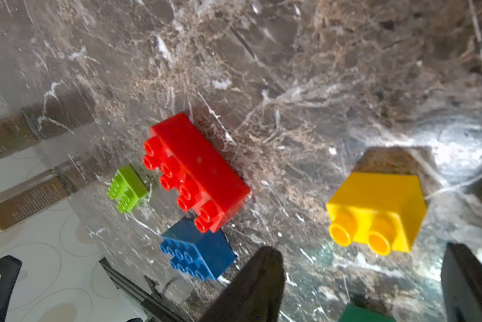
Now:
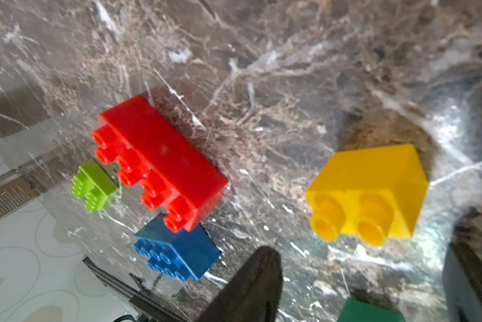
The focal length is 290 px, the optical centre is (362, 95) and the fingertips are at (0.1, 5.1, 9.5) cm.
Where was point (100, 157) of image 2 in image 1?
[145, 163]
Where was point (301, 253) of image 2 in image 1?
[309, 259]
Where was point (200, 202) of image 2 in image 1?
[226, 207]
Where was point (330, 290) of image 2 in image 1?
[333, 295]
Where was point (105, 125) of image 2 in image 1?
[154, 135]
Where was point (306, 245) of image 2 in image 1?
[314, 251]
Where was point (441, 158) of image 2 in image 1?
[426, 180]
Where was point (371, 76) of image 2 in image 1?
[373, 112]
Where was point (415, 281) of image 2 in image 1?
[406, 288]
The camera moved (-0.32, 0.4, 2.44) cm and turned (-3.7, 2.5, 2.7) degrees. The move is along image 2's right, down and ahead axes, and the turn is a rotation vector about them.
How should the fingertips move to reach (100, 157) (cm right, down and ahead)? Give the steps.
Match in image 1: (145, 163)
Lens distortion: small
Corrected for the turn = (145, 163) rotated by (3.7, -2.5, -2.7) degrees = (131, 156)
Parallax in x = 131 - 100 = 31 px
Pixels from centre = 131 - 362 = -231 px
Depth = (focal length * move right - pixels from centre * move ahead) / parallax = (290 * (-0.32) - (-231) * 2.44) / 31 = (-92.8 - (-563.64)) / 31 = 470.84 / 31 = 15.2 cm
Right of the camera: about -13.8 cm
Down from the camera: about 3.0 cm
From the fingertips = (right, down, depth) - fingertips = (-13.8, 3.0, 15.2) - (0.1, 5.1, 9.5) = (-13.9, -2.1, 5.7) cm
Is that point where the fingertips would close? no
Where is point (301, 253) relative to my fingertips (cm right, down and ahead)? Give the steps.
Match in image 1: (309, 259)
Lens distortion: small, but non-square pixels can throw off triangulation
Depth by eye: about 15.3 cm
Right of the camera: about -3.2 cm
Down from the camera: about 7.8 cm
From the fingertips = (right, down, depth) - fingertips = (-3.2, 7.8, 15.3) - (0.1, 5.1, 9.5) = (-3.3, 2.7, 5.8) cm
Is that point where the fingertips would close? no
